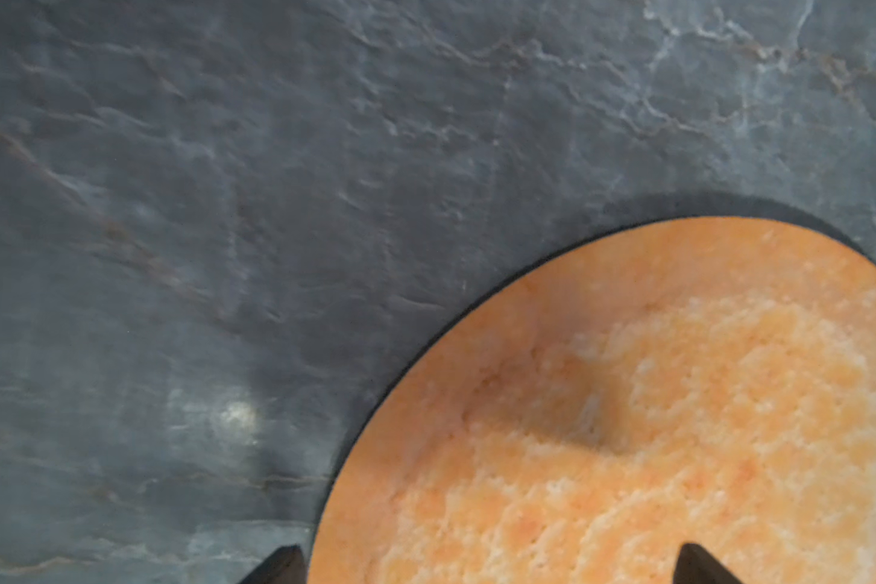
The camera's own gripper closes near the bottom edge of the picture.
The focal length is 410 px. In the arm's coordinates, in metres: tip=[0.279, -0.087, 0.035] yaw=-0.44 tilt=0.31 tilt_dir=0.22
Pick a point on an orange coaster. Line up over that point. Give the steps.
Orange coaster: at (689, 386)
Where the gripper would land: (463, 526)
Gap right in the picture ~ 0.062 m
Gap up in the picture ~ 0.033 m
Picture right, in the arm's axes = (cos(yaw), sin(yaw)) = (cos(-0.44), sin(-0.44)) = (0.905, -0.426)
Picture up, in the arm's axes = (-sin(yaw), cos(yaw)) = (0.426, 0.905)
Move = gap right * picture right + gap up * picture up = 0.062 * (0.905, -0.426) + 0.033 * (0.426, 0.905) = (0.070, 0.003) m
Target = tip + move = (0.279, -0.087) + (0.070, 0.003) = (0.349, -0.084) m
Length of the move = sqrt(0.070**2 + 0.003**2) = 0.070 m
Lined up to begin with (within 0.02 m)? 0.070 >= 0.02, so no
